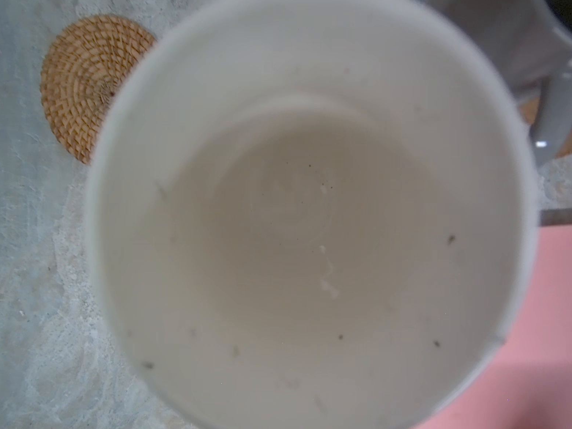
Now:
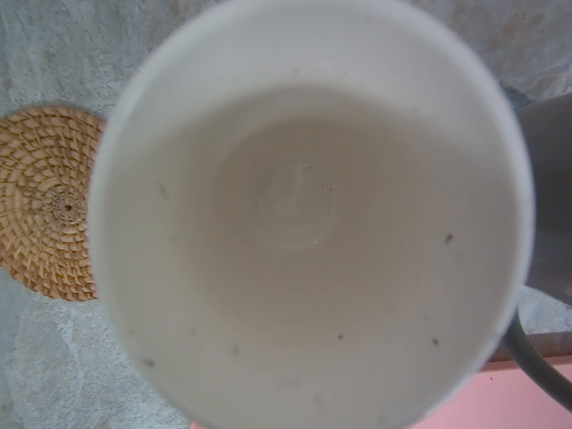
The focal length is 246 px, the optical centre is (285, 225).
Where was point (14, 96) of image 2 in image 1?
[78, 10]
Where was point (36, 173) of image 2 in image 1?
[91, 66]
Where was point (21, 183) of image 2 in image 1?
[79, 73]
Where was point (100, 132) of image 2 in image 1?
[140, 35]
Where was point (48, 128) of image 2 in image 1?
[102, 31]
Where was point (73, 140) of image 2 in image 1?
[119, 41]
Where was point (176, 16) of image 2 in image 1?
out of view
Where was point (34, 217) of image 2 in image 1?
[87, 101]
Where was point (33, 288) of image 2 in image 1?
[81, 159]
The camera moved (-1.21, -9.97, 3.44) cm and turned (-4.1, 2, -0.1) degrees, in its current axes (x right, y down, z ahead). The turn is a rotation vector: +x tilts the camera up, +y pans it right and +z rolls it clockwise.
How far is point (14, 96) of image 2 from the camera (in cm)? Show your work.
In image 1: (78, 10)
Lens distortion: small, but non-square pixels can throw off triangulation
Depth ≈ 13.8 cm
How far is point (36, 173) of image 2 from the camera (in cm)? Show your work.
In image 1: (91, 66)
Lens distortion: small, but non-square pixels can throw off triangulation
Depth ≈ 14.1 cm
